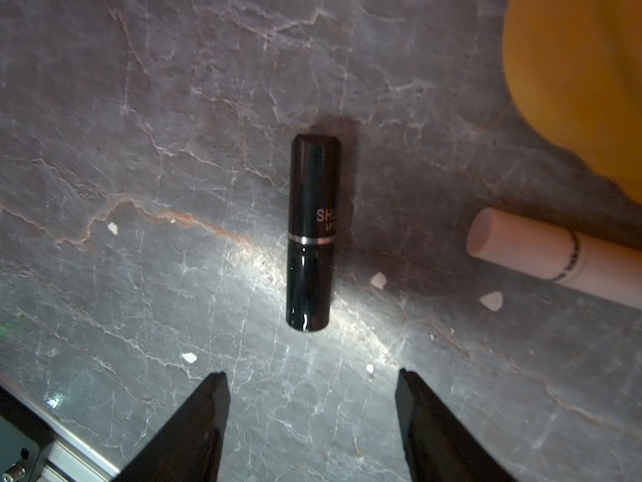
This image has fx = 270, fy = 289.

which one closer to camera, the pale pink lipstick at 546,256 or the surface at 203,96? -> the pale pink lipstick at 546,256
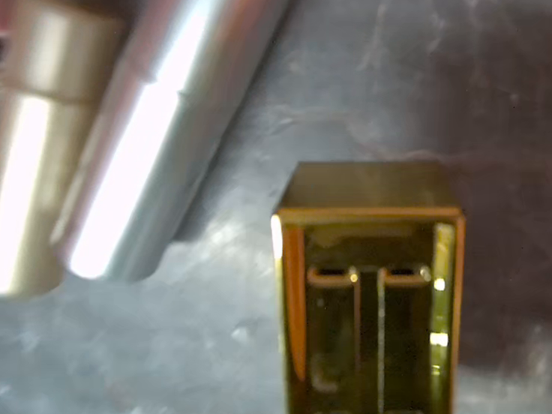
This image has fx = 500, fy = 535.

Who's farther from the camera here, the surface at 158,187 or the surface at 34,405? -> the surface at 34,405
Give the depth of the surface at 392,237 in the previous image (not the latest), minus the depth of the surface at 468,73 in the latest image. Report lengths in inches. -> 0.9 inches
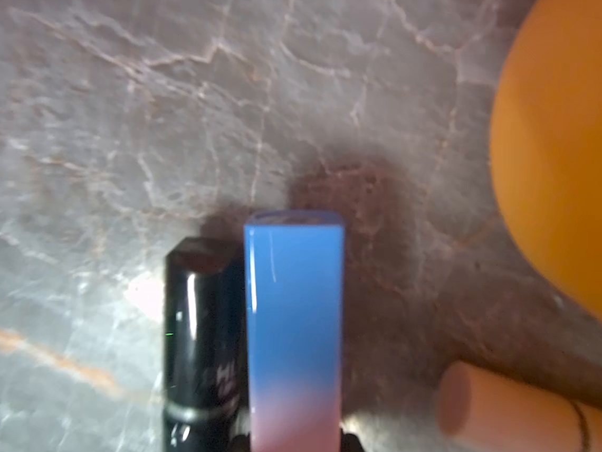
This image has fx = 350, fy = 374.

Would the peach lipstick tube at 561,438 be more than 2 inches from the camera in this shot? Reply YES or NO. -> YES
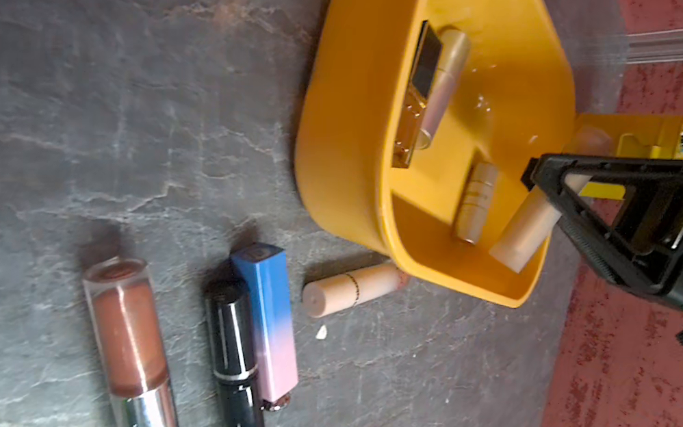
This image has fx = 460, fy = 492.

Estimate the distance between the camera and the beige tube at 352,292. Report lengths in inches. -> approx. 10.3 inches
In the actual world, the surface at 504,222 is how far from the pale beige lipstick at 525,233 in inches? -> approx. 3.4 inches
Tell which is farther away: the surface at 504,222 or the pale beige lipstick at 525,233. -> the surface at 504,222
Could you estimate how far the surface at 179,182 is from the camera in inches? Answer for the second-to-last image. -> approx. 3.8 inches
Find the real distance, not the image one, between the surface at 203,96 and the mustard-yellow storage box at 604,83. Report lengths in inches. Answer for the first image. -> approx. 6.0 inches
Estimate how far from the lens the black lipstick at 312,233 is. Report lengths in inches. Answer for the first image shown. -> approx. 4.2 inches
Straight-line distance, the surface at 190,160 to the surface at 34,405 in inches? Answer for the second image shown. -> approx. 3.9 inches
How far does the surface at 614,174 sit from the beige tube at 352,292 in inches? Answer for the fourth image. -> approx. 5.8 inches
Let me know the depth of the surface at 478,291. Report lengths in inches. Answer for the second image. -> approx. 4.3 inches
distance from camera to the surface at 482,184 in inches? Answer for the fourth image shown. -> approx. 15.0 inches
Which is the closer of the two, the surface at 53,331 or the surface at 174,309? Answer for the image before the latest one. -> the surface at 174,309
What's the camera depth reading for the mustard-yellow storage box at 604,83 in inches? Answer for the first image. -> approx. 3.8 inches
